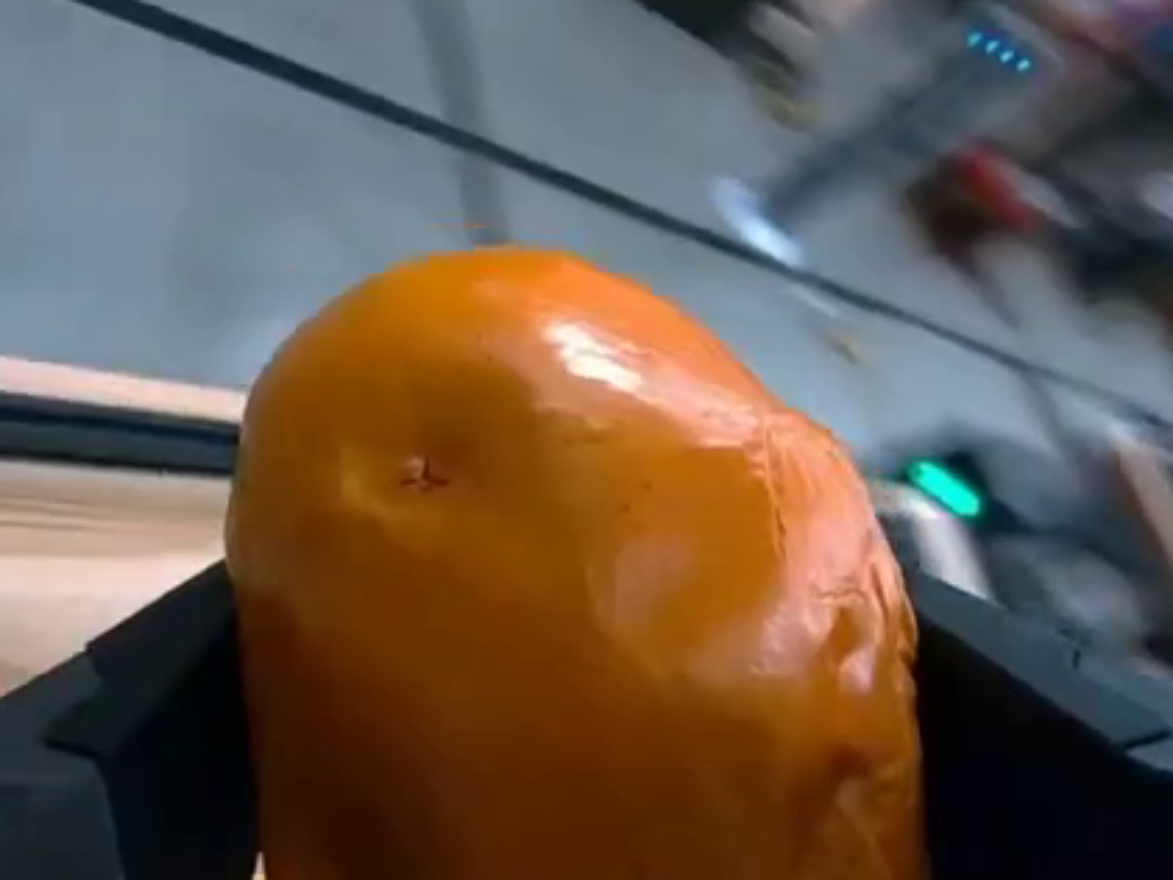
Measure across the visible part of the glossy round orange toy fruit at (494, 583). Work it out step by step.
True size ≈ 5.8 cm
Opposite edges: (235, 583), (904, 583)
Apparent size = 904 − 235 = 669 px
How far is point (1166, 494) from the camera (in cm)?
148.4
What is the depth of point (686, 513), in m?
0.069
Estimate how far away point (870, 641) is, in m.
0.072
